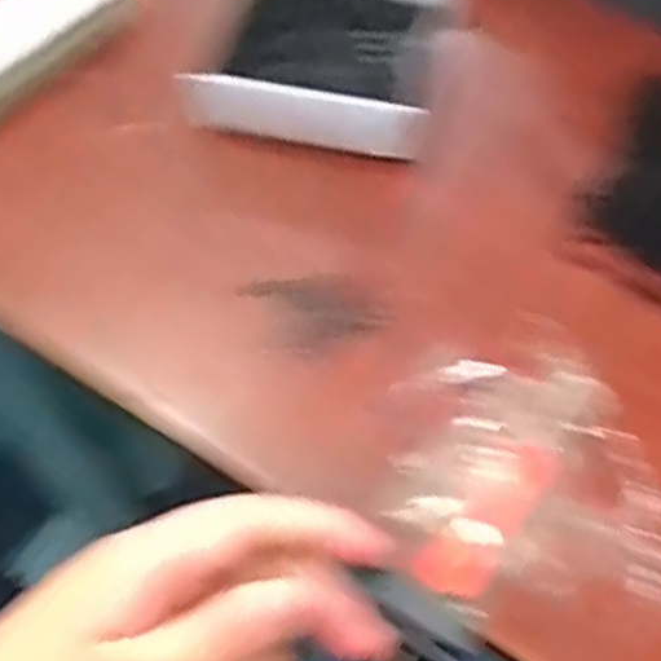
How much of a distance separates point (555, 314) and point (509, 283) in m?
0.023

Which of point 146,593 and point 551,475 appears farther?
point 551,475

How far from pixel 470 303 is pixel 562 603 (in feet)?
0.412

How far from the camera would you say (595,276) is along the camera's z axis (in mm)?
415

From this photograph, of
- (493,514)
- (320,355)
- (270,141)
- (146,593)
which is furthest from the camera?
(270,141)

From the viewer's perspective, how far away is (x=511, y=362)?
393mm

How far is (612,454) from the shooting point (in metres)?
0.369

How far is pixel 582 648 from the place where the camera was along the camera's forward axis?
33.1cm

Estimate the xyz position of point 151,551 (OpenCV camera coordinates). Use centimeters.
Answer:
(-5.1, 6.3, 28.4)

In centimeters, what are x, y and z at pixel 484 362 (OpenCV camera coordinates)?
(6.1, 1.3, 39.2)

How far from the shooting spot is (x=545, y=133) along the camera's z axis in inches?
17.70

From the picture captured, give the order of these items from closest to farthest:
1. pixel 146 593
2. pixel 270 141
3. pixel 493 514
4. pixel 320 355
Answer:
pixel 146 593 → pixel 493 514 → pixel 320 355 → pixel 270 141

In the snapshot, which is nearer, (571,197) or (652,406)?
(652,406)

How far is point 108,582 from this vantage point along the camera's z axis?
27.9cm

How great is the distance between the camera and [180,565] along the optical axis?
11.13 inches

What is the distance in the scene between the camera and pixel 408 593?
1.087 feet

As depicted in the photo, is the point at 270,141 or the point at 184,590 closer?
the point at 184,590

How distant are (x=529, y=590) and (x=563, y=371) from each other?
92mm

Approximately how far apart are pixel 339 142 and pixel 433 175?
4.4 centimetres

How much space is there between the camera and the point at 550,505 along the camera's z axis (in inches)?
14.10

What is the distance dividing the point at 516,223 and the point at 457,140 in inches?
1.92

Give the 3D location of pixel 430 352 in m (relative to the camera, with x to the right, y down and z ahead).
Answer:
(0.040, 0.009, 0.393)

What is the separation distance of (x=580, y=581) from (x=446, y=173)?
0.185 meters
